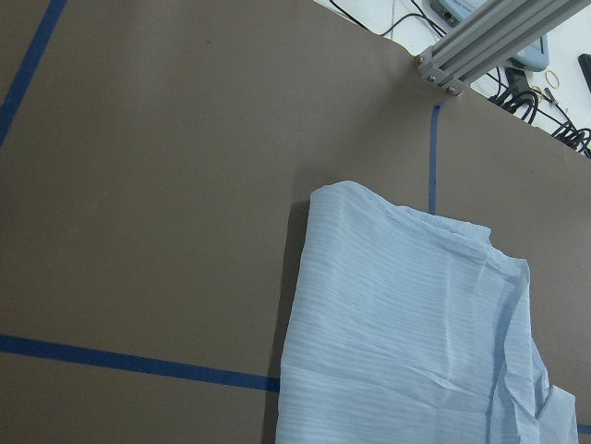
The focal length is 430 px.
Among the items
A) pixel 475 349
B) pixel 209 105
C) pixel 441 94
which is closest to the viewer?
pixel 209 105

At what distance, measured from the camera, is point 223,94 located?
1.274 feet

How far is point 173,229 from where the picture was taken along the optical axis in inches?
13.10

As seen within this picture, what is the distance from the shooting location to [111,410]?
28.0cm

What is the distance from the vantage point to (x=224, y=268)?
0.344 metres

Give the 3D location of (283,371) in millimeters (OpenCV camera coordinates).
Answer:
(-10, 117, 342)

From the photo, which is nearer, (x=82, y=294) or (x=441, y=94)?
(x=82, y=294)

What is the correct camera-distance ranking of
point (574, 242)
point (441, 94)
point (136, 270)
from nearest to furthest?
1. point (136, 270)
2. point (441, 94)
3. point (574, 242)

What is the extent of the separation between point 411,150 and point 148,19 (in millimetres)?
299

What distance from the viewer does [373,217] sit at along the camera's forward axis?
42.6 cm

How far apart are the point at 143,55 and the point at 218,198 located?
0.136 meters

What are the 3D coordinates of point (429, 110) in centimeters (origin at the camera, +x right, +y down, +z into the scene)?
(16.3, -13.9, 52.3)

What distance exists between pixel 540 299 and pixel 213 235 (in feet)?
1.371

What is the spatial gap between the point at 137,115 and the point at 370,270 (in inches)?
9.79

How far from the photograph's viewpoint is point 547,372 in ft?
1.620

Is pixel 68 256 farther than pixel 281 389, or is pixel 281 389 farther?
pixel 281 389

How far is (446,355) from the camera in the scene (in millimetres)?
426

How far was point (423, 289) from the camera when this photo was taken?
439 millimetres

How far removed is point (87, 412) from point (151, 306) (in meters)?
0.076

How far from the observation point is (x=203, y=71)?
38.5 centimetres

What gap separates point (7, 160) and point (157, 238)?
11.1 cm

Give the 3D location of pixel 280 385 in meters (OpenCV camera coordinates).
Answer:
(-0.012, 0.126, 0.338)

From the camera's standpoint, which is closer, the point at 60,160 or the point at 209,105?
the point at 60,160
